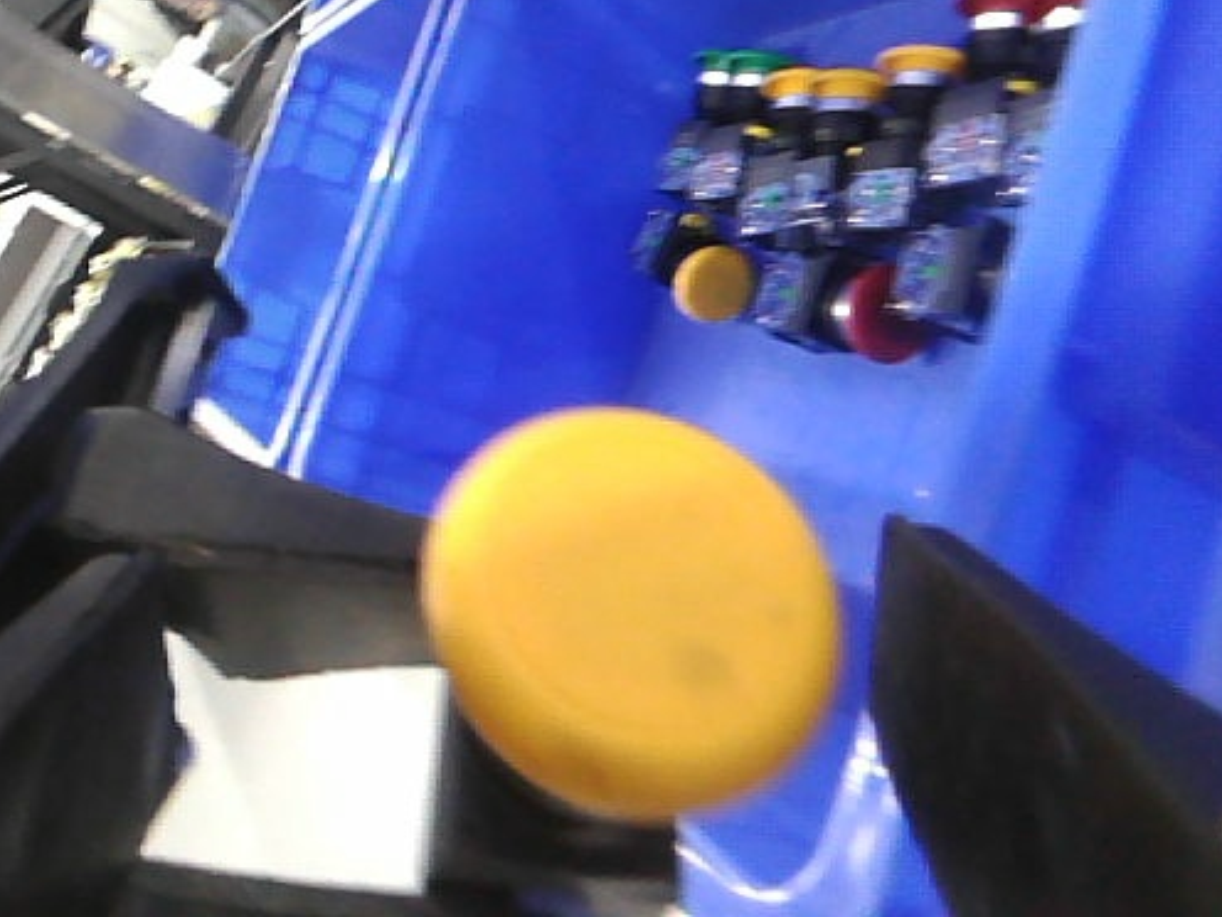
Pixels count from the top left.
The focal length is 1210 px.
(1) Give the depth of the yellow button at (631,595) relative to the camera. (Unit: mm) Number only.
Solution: 115
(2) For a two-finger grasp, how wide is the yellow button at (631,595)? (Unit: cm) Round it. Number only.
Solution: 4
